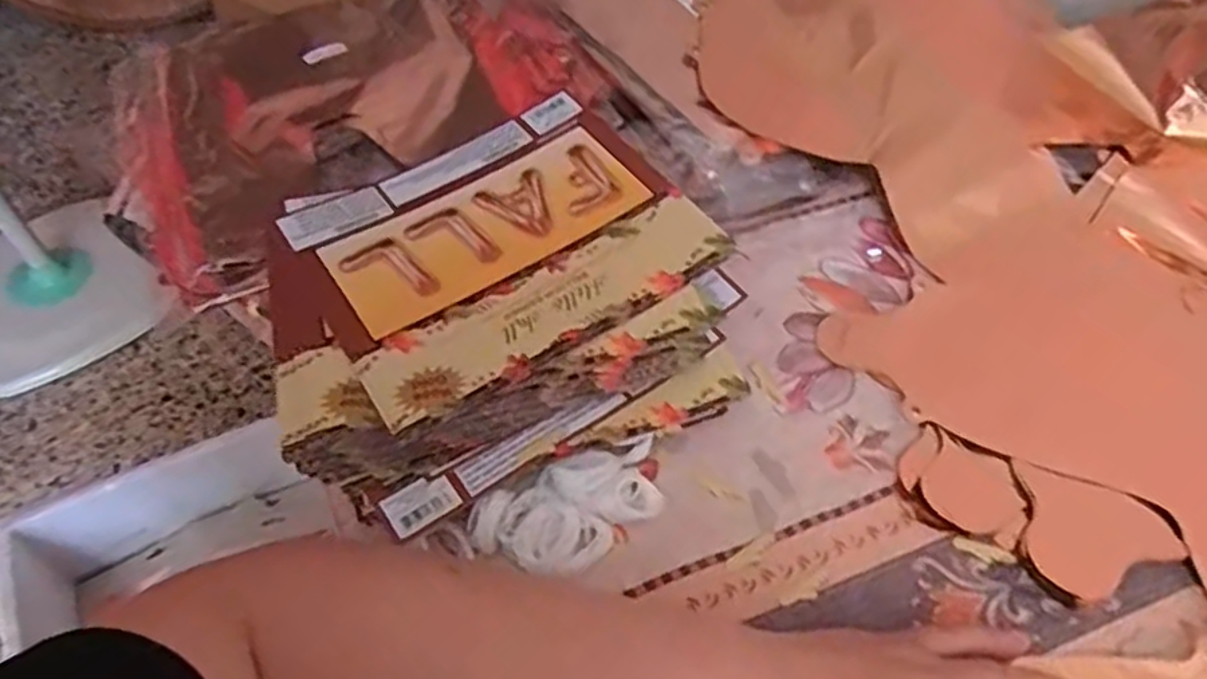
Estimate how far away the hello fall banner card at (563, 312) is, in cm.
40.7
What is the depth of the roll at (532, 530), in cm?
38.4
